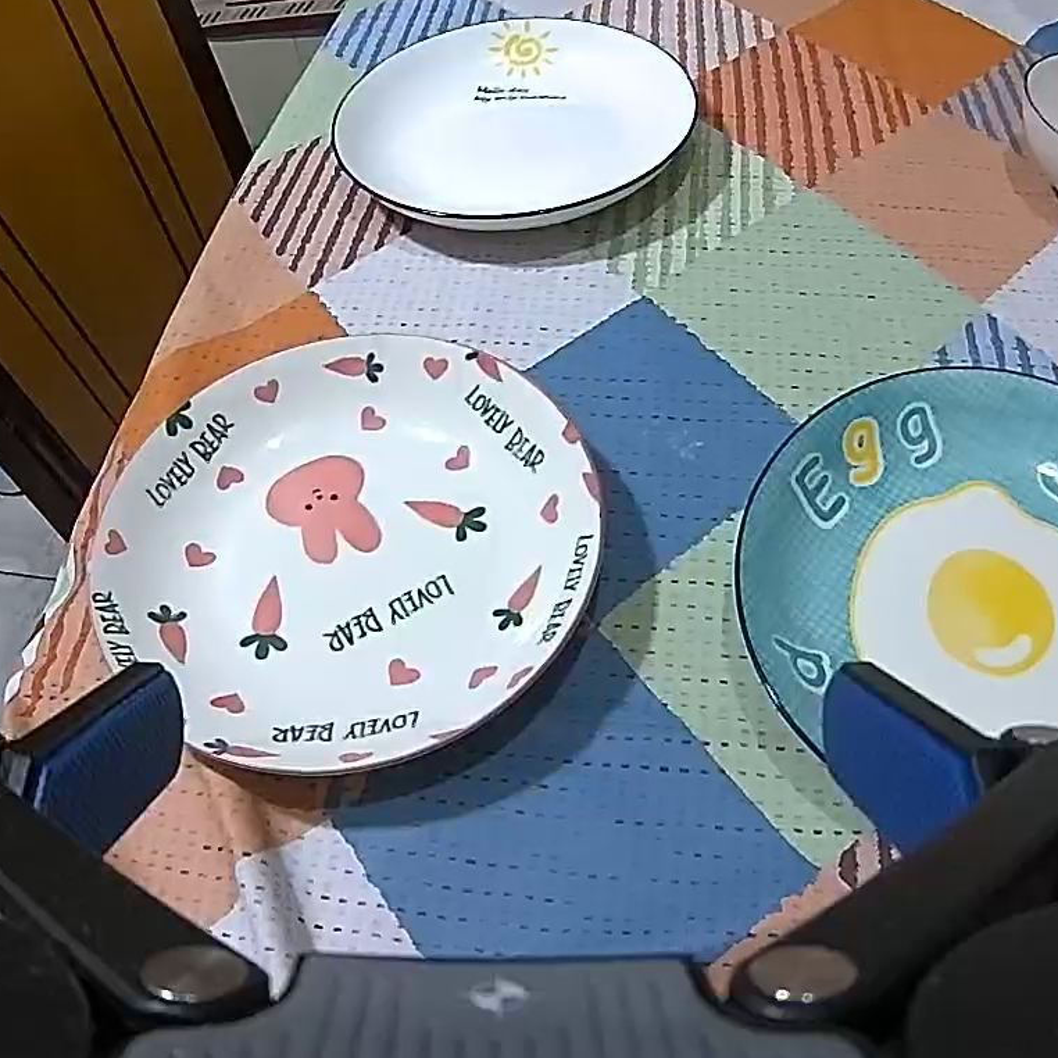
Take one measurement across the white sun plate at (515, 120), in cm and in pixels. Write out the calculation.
Actual span ≈ 19.8 cm
Edges: (336, 153), (695, 96)
Span in pixels = √((695 − 336)² + (153 − 96)²) = 363 px
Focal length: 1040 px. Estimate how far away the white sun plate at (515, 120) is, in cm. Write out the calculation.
Distance = focal length × actual span / span in pixels = 1040 × 19.8 / 363 = 56.7 cm
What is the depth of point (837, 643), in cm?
35.4
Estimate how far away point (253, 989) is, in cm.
6.1
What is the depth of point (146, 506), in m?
0.410
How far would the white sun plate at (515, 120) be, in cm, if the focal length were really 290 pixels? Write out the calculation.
Distance = focal length × actual span / span in pixels = 290 × 19.8 / 363 = 15.8 cm
